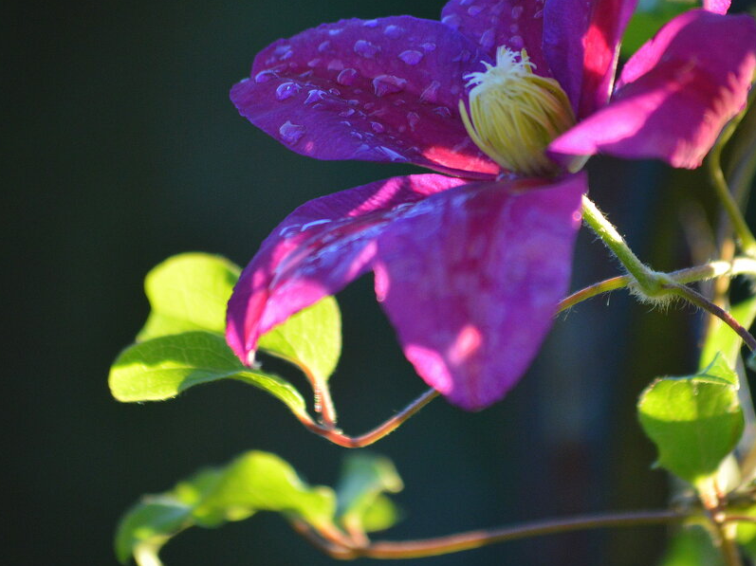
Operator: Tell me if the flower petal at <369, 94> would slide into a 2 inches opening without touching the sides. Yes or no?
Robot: Yes
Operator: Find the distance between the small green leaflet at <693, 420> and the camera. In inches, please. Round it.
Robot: 9 inches
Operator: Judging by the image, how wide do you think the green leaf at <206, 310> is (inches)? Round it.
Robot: 1 inch
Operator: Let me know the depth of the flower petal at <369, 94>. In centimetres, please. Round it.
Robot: 24 centimetres
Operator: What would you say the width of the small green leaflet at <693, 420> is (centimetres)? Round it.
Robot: 2 centimetres
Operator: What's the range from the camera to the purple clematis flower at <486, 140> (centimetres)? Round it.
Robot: 23 centimetres
